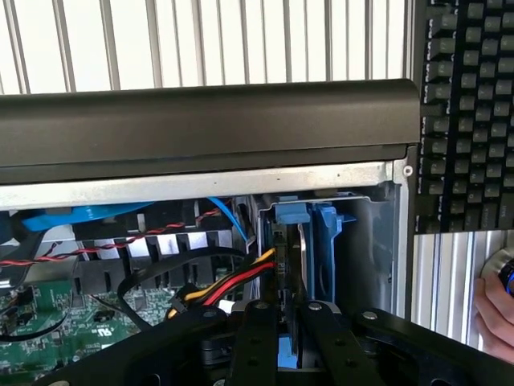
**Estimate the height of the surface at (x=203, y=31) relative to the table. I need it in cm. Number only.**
0.0

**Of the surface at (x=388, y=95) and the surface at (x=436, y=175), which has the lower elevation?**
surface at (x=436, y=175)

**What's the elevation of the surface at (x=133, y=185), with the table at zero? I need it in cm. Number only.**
17.4

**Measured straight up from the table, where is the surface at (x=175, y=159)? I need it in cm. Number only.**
17.4

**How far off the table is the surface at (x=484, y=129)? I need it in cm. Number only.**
3.8

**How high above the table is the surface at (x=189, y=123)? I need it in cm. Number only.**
17.4

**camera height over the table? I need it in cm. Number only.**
31.5

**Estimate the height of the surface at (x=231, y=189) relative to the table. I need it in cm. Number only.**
17.4

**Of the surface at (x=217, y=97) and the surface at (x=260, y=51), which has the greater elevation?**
surface at (x=217, y=97)

